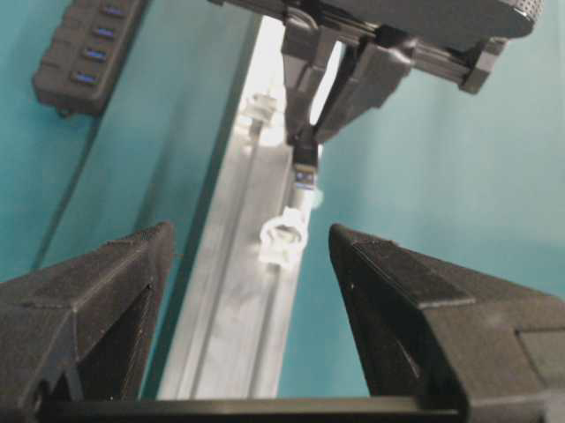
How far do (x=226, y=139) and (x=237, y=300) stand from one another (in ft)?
0.393

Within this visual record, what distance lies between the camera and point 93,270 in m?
0.103

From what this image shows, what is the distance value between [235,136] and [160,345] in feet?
0.460

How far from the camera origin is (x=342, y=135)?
0.404 meters

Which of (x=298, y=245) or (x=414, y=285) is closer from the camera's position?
(x=414, y=285)

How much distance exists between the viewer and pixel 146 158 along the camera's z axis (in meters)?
0.371

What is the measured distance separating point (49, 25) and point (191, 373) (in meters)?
0.275

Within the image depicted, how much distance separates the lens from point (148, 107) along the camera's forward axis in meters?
0.389

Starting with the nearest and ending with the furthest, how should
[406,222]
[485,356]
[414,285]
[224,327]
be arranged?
[485,356] → [414,285] → [224,327] → [406,222]

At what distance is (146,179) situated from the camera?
1.193 ft

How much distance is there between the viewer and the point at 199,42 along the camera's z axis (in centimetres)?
42.1

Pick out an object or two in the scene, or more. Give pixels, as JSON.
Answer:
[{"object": "plug", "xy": [305, 172]}, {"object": "ring", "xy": [282, 241]}]

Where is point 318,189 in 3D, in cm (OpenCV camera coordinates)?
(3.1, -1.2, 38.1)

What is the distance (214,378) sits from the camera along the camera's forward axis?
30.4 cm

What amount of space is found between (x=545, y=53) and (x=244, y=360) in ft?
1.186

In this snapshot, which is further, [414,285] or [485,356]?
[414,285]

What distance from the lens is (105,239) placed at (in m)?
0.341

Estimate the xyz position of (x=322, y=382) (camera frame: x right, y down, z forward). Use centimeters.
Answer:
(2.9, 10.1, 32.3)
